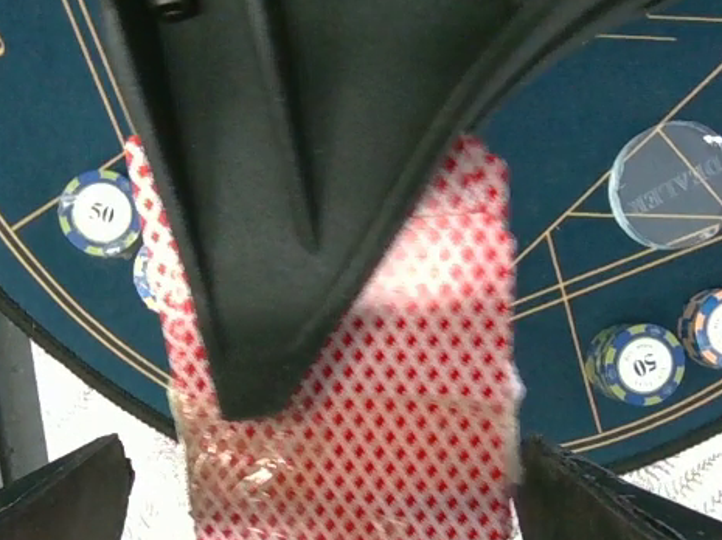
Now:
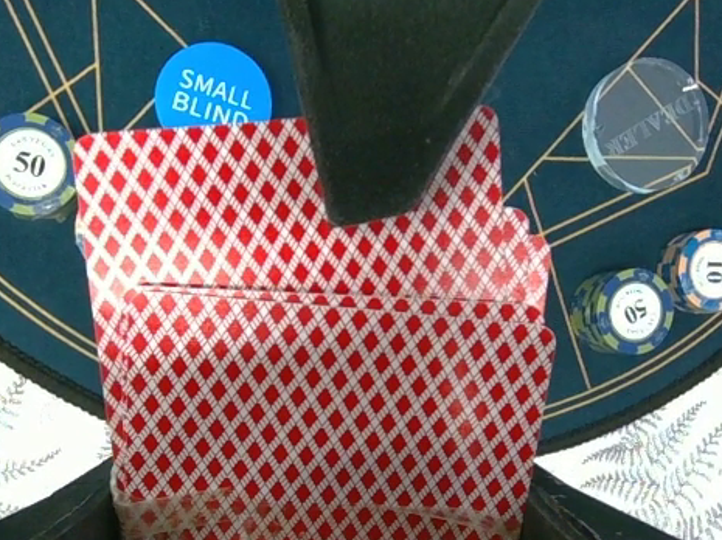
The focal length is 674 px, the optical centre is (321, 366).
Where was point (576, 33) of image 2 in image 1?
[608, 95]
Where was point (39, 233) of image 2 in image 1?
[109, 268]
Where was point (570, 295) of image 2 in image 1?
[586, 344]
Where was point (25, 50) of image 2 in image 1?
[106, 113]
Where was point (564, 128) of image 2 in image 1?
[590, 185]
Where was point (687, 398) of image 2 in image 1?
[702, 448]
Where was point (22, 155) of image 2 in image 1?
[96, 206]
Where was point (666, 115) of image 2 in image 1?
[696, 175]
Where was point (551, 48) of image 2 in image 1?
[582, 110]
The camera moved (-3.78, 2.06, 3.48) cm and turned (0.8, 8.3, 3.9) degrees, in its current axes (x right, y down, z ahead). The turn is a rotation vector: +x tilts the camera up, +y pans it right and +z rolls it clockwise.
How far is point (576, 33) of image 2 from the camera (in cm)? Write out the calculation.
In image 1: (608, 95)
Lens distortion: small
Corrected for the turn = (608, 95) rotated by (-0.8, -8.3, -3.9) degrees = (480, 104)
Shift in x = 480 − 576 = -96 px
Pixels from centre = 480 − 321 = 159 px
Depth = (focal length × move right − pixels from centre × move ahead) ÷ shift = (674 × (-3.78) − 159 × 3.48) ÷ (-96) = (-2547.72 − 553.32) ÷ (-96) = -3101.04 ÷ (-96) = 32.3 cm
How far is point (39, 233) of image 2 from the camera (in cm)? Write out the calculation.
In image 1: (109, 268)
Lens distortion: small
Corrected for the turn = (109, 268) rotated by (-0.8, -8.3, -3.9) degrees = (-10, 291)
Shift in y = 291 − 233 = 58 px
Pixels from centre = 291 − 366 = -75 px
Depth = (focal length × move down − pixels from centre × move ahead) ÷ shift = (674 × 2.06 − (-75) × 3.48) ÷ 58 = (1388.44 − (-261)) ÷ 58 = 1649.44 ÷ 58 = 28.4 cm
